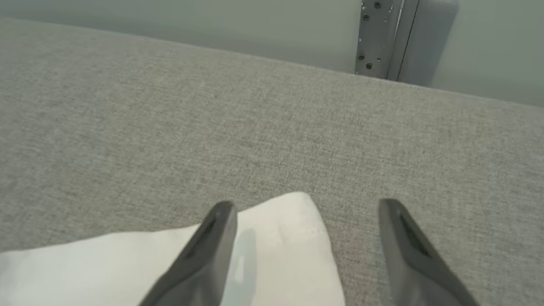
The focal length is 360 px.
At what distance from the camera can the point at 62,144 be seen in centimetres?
16.6

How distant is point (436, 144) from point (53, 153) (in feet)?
0.563

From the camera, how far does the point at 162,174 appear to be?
15.2 centimetres

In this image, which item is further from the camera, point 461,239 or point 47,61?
point 47,61

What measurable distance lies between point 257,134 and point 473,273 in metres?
0.104

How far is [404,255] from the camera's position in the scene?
0.082m

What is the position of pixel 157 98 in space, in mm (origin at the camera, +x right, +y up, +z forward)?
(-57, 27, 185)

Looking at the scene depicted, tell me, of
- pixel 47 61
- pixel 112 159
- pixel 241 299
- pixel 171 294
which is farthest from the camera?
pixel 47 61

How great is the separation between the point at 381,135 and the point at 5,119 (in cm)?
18.1

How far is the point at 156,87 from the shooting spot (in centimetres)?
19.1

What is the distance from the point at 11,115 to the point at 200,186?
4.28 inches

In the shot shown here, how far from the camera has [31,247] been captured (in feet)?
0.442

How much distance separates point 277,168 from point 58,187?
91mm

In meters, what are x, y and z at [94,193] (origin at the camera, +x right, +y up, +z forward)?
(-0.072, -0.017, 0.148)

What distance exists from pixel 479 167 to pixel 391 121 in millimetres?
44

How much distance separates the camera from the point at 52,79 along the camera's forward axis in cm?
19.9

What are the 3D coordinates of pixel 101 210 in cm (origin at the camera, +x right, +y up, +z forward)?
(-6.7, -2.3, 14.3)

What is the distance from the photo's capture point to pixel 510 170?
0.147m

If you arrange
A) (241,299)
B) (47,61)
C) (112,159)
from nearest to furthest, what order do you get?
1. (241,299)
2. (112,159)
3. (47,61)

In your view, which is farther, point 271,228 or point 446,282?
point 271,228

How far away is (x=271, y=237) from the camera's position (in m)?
0.132

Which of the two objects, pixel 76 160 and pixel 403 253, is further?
pixel 76 160

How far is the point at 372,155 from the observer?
0.155 meters
